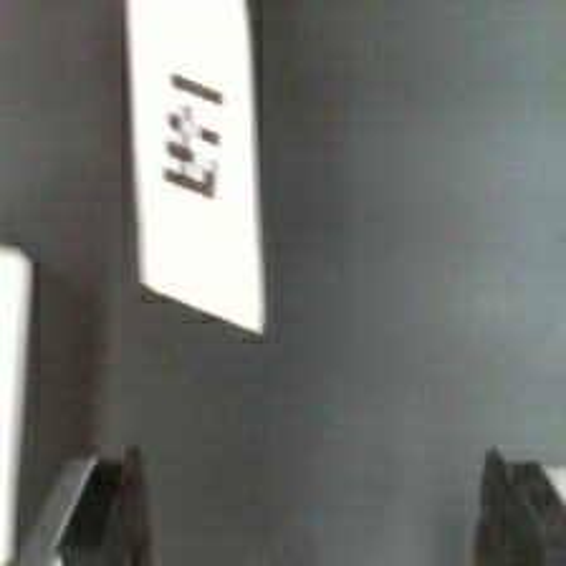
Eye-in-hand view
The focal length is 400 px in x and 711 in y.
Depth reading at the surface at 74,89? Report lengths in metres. Approx. 0.18 m.
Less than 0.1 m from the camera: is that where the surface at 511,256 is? No.
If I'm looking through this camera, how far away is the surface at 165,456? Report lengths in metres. Approx. 0.18 m.
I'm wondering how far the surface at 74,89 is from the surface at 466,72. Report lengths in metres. Approx. 0.17 m.
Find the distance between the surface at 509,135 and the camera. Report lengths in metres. Approx. 0.17 m.
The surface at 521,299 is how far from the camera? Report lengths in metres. Approx. 0.17 m.
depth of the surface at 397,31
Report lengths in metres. Approx. 0.17 m.
